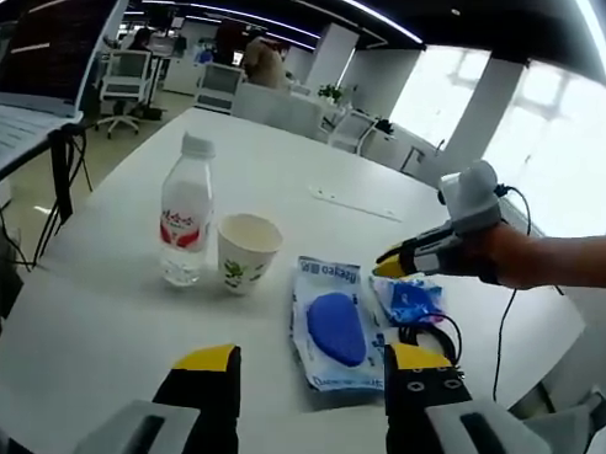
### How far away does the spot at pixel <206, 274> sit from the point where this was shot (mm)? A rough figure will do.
Close to 315 millimeters.

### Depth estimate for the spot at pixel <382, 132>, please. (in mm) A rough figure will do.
Around 3295 millimeters.

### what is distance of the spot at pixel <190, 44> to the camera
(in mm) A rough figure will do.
Depth: 4193 millimeters.

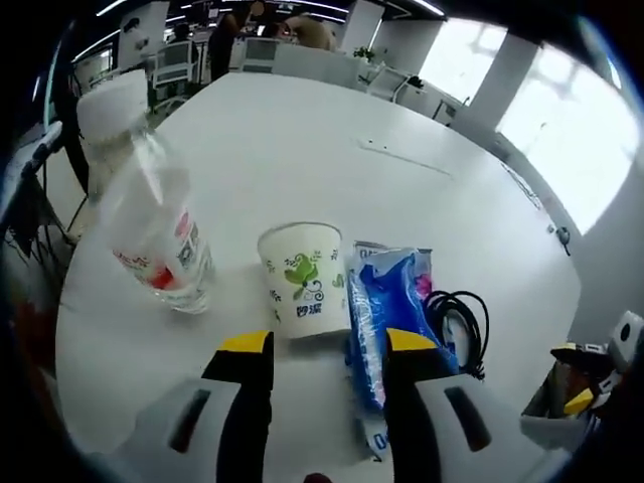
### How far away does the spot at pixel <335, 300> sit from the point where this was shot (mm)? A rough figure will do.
Close to 139 millimeters.

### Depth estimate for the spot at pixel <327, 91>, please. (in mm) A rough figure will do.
Around 656 millimeters.

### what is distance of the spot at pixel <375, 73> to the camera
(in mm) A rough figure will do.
Depth: 1788 millimeters.

